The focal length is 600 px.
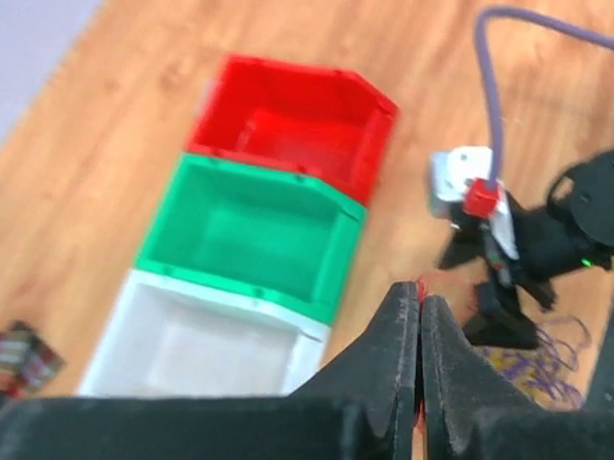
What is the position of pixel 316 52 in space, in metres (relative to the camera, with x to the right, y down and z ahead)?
(0.013, -0.210, 0.721)

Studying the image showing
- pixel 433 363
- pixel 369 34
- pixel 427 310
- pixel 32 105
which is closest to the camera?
pixel 433 363

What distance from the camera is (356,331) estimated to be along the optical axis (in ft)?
1.917

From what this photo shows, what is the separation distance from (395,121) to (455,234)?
20.3 centimetres

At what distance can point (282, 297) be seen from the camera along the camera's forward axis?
536mm

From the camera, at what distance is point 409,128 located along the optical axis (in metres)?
0.652

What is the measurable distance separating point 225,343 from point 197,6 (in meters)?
0.435

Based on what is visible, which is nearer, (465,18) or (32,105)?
(465,18)

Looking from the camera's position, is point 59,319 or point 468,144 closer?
point 468,144

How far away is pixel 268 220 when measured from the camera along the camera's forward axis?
65.0 cm

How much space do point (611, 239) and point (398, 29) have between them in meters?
0.452

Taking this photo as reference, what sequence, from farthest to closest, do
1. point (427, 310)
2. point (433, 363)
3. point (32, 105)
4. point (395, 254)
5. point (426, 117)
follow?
point (32, 105)
point (426, 117)
point (395, 254)
point (427, 310)
point (433, 363)

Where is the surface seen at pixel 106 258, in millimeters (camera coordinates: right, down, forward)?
(-205, 30, 684)

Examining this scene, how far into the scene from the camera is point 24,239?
2.355 feet

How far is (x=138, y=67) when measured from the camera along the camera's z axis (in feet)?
2.538

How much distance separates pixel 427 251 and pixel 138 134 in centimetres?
36.4

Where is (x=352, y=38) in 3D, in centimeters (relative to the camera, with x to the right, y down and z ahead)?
(5.6, -22.8, 71.7)

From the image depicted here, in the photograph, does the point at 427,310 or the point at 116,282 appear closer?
the point at 427,310

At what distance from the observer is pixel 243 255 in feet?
2.108

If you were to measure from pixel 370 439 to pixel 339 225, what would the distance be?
539mm

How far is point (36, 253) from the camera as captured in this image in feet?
2.321

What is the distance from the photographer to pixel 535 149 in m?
0.605

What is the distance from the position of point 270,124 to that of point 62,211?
0.806ft
